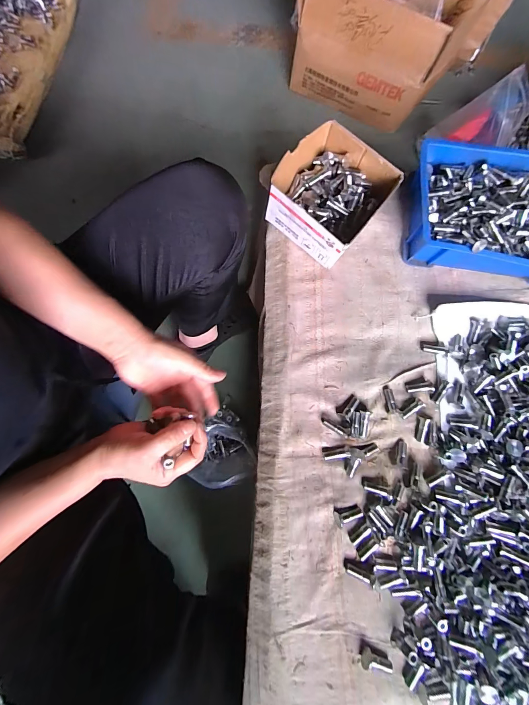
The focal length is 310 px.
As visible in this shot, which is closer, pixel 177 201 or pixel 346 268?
pixel 177 201

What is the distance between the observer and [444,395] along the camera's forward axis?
452 millimetres

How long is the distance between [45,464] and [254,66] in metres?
1.195

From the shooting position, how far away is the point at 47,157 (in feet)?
2.580

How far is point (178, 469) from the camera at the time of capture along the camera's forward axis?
1.167 feet

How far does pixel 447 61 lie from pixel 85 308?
1003 millimetres

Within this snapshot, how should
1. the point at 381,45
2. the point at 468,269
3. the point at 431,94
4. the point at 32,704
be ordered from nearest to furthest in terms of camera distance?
the point at 32,704
the point at 468,269
the point at 381,45
the point at 431,94

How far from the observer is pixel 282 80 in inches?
35.36

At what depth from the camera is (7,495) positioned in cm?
32.2

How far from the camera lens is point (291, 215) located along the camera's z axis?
413 millimetres

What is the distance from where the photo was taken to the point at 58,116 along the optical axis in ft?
2.701

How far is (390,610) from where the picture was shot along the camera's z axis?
40.7 cm

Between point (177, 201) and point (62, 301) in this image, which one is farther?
point (177, 201)

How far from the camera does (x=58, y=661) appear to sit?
32.4 cm

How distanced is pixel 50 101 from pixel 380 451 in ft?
3.868

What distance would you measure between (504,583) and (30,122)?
4.316ft

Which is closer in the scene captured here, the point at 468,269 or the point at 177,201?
the point at 177,201

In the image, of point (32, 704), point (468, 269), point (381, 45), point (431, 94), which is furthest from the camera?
point (431, 94)

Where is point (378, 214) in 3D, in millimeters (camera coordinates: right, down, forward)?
(186, -227, 487)

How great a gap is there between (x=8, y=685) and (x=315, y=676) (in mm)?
306

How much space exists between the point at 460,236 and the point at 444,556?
415 mm

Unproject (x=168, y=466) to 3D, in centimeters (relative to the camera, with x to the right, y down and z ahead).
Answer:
(-10.0, 11.7, 34.9)

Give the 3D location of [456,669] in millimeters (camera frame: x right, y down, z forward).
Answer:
(225, 365, 393)
